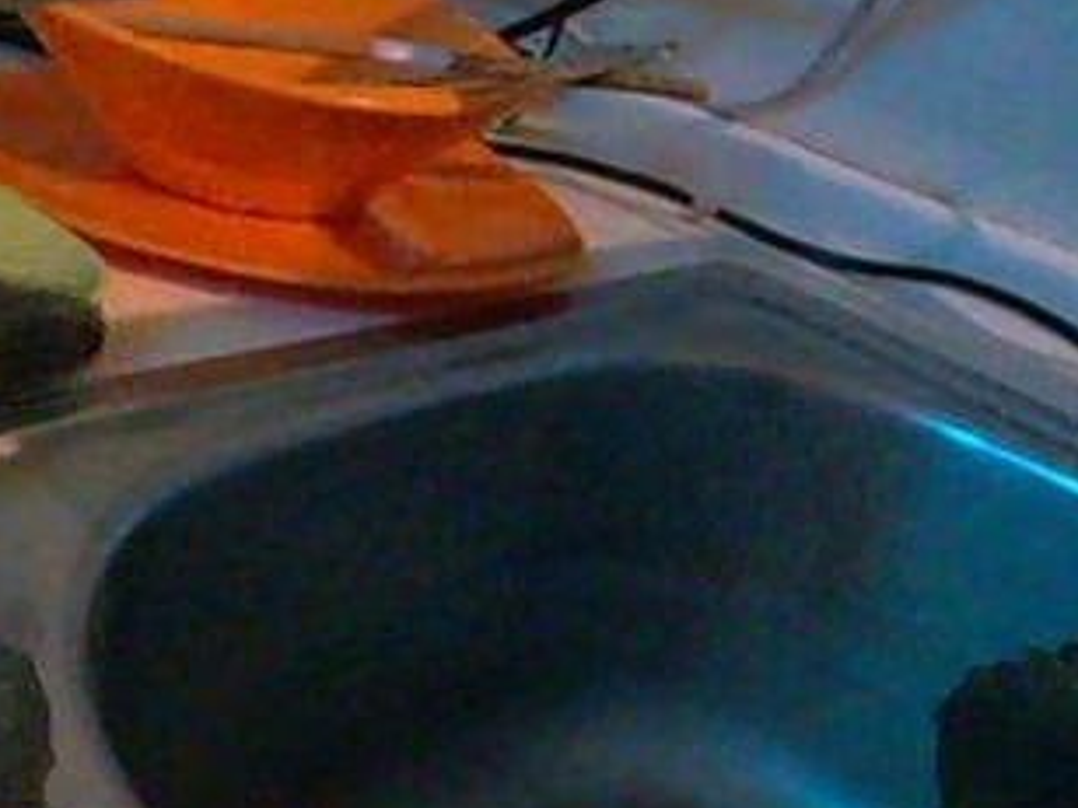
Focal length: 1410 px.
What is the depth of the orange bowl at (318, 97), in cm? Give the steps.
True span ≈ 12.9 cm
Edge pixels: (47, 44), (476, 128)
Span in pixels = √((476 − 47)² + (128 − 44)²) = 437 px
Depth = focal length × true span ÷ span in pixels = 1410 × 12.9 ÷ 437 = 41.6 cm
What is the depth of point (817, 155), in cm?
55.8
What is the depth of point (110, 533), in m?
0.29
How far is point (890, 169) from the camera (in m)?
0.54
